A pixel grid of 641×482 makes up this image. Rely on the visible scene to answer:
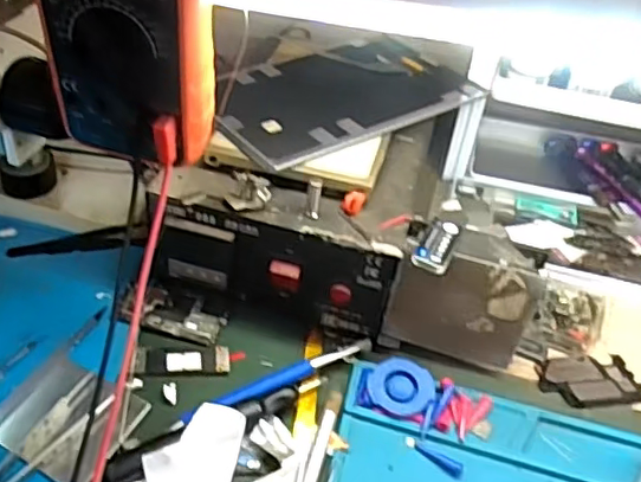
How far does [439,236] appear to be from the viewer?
409 millimetres

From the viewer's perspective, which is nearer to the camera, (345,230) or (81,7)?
(81,7)

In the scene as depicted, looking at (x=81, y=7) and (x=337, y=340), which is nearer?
(x=81, y=7)

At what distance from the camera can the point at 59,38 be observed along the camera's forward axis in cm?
31.8

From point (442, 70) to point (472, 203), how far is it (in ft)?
0.372

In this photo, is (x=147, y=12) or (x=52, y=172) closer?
(x=147, y=12)

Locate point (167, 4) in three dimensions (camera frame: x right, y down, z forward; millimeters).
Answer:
(-68, -106, 290)

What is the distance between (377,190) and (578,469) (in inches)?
7.62

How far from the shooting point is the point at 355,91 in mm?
498

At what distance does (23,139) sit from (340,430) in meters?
0.287

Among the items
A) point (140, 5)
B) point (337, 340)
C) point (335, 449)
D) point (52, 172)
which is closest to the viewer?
point (140, 5)

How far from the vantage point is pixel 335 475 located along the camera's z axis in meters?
0.385

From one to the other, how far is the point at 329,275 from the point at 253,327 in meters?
0.072

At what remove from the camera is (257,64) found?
0.521 m

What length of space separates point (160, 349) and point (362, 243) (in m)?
0.149

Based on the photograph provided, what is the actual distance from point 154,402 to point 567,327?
0.283 metres

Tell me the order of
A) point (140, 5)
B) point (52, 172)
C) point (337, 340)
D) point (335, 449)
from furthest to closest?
point (52, 172), point (337, 340), point (335, 449), point (140, 5)

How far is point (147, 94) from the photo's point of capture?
33.3 centimetres

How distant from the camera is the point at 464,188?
1.974 feet

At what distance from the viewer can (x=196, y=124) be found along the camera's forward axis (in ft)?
1.140

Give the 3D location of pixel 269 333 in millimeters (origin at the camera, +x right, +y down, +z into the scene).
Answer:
(-36, 62, 458)

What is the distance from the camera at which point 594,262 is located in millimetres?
549

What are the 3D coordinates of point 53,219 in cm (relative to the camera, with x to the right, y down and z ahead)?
(-20.9, -1.6, 50.1)
